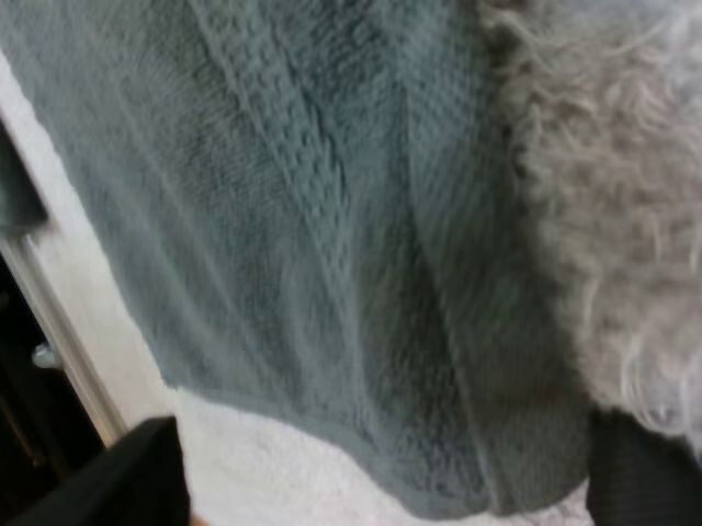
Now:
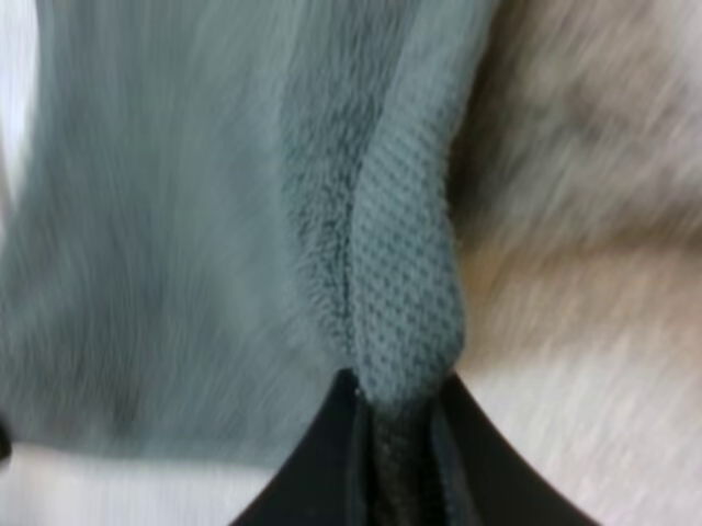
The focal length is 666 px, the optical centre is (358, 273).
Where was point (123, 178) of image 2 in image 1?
[91, 183]
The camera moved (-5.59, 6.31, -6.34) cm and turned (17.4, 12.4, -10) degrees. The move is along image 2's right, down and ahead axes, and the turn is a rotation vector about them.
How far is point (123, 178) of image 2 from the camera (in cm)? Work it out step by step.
In image 1: (91, 183)
Lens distortion: small
Corrected for the turn = (91, 183) rotated by (-17.4, -12.4, 10) degrees = (-89, 324)
Shift in x = -89 - 123 = -212 px
Pixels from centre = -89 - 358 = -447 px
Depth = (focal length * move right - pixels from centre * move ahead) / shift = (666 * (-5.59) - (-447) * (-6.34)) / (-212) = (-3722.94 - 2833.98) / (-212) = -6556.92 / (-212) = 30.9 cm
